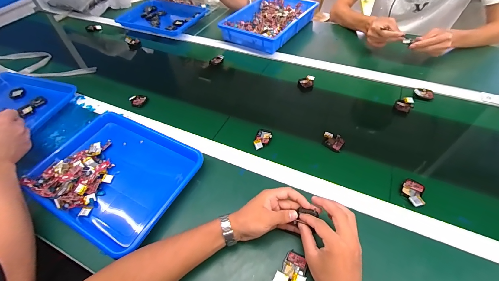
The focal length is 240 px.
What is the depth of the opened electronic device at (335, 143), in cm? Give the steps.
Endpoints: (323, 135), (344, 142)
Real span ≈ 5.5 cm
Span in the image = √((344 - 323)² + (142 - 135)²) = 22 px
Depth = focal length · real span / span in the image = 240 · 5.5 / 22 = 60.0 cm
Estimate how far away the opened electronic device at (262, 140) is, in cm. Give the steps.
Endpoints: (260, 129), (260, 149)
Real span ≈ 4.9 cm
Span in the image = 149 - 129 = 20 px
Depth = focal length · real span / span in the image = 240 · 4.9 / 20 = 58.8 cm
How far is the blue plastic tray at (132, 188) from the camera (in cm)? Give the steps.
Endpoints: (148, 127), (70, 227)
Real span ≈ 27.8 cm
Span in the image = √((148 - 70)² + (227 - 127)²) = 127 px
Depth = focal length · real span / span in the image = 240 · 27.8 / 127 = 52.5 cm
